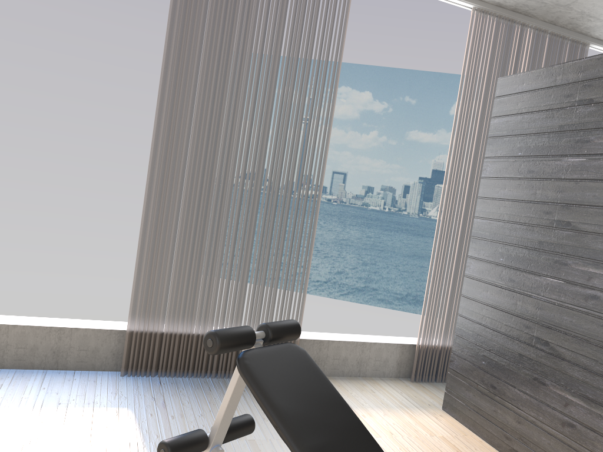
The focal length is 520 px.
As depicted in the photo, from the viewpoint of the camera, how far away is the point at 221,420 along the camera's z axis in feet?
6.38

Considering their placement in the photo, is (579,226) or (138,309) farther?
(138,309)

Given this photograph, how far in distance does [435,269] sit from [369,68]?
30.2 meters

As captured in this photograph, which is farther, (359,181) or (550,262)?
(359,181)

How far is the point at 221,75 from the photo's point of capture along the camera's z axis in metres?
3.15

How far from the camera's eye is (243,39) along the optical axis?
318 cm

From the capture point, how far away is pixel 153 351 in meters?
3.21

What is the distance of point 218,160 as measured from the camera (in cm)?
324

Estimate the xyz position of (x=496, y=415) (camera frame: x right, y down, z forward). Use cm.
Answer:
(109, 106, 293)

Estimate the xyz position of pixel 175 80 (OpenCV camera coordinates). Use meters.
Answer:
(-0.74, -0.86, 3.09)

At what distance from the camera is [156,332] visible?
321cm

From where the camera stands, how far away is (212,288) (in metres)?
3.28

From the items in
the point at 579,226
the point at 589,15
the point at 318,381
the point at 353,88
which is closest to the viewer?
the point at 318,381

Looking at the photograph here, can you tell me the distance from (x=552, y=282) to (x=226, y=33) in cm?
231

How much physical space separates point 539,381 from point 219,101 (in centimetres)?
236

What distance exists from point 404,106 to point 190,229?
30375 mm

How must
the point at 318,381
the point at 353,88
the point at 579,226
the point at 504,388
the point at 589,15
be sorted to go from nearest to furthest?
1. the point at 318,381
2. the point at 579,226
3. the point at 504,388
4. the point at 589,15
5. the point at 353,88

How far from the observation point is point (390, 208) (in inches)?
1267

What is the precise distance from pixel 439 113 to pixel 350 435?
31796mm

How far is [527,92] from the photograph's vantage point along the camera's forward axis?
9.90 feet

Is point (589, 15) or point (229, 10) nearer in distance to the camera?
point (229, 10)

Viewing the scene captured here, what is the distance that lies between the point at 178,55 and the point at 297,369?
6.82ft

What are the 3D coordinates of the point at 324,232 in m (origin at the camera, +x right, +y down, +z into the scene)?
(1.47, 0.39, 32.97)
